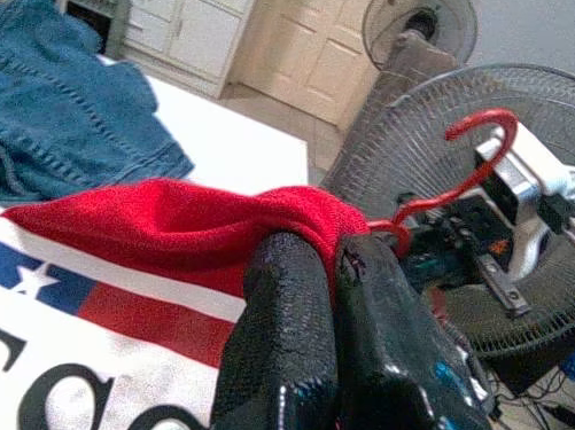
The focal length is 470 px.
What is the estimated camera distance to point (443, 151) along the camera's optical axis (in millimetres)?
646

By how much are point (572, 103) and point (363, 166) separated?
28.0 cm

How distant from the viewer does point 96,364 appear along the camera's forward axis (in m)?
0.153

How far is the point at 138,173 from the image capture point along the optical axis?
387mm

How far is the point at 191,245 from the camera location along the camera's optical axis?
0.362ft

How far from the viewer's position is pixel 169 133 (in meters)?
0.466

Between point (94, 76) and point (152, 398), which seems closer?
point (152, 398)

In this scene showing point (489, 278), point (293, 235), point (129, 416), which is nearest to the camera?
point (293, 235)

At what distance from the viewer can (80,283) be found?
16.7cm

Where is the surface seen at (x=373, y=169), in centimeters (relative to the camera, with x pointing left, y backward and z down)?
(-12.8, -69.7, -6.7)

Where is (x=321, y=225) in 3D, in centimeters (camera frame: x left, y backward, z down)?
(-0.7, -9.1, 0.2)

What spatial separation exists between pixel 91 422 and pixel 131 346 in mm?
25

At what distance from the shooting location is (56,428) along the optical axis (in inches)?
5.51

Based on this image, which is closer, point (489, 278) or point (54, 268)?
point (54, 268)

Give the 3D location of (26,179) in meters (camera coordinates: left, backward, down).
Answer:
(0.183, -0.326, -0.025)

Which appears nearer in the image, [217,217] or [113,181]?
[217,217]

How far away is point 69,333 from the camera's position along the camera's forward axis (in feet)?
0.518

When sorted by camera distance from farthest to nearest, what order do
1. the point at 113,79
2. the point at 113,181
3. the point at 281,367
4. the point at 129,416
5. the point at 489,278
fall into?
the point at 113,79 > the point at 113,181 > the point at 489,278 > the point at 129,416 > the point at 281,367

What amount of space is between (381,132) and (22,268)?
22.71 inches

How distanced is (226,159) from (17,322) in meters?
0.412

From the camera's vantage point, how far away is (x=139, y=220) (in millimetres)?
120

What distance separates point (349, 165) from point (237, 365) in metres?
0.679

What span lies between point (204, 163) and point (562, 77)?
467 mm
